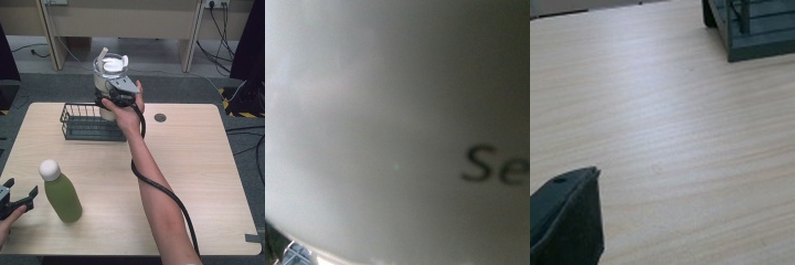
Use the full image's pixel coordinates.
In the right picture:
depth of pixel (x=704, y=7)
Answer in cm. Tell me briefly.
The depth of pixel (x=704, y=7) is 38.8 centimeters.
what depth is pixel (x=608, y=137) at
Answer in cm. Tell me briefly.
The estimated depth of pixel (x=608, y=137) from the camera is 25.3 centimeters.
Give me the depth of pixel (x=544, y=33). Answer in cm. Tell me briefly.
Seen from the camera, pixel (x=544, y=33) lies at a depth of 43.7 centimeters.
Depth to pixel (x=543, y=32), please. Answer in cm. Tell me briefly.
From the viewpoint of this photo, pixel (x=543, y=32) is 44.2 centimeters away.
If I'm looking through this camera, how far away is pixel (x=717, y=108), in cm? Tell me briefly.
Pixel (x=717, y=108) lies at roughly 26.7 centimeters from the camera.
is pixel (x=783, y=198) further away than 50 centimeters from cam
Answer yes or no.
No
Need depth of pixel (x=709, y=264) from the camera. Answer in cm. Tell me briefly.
Relative to the camera, pixel (x=709, y=264) sits at a depth of 16.0 centimeters.
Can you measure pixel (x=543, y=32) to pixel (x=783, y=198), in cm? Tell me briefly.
Between pixel (x=543, y=32) and pixel (x=783, y=198), the distance is 35.0 centimeters.
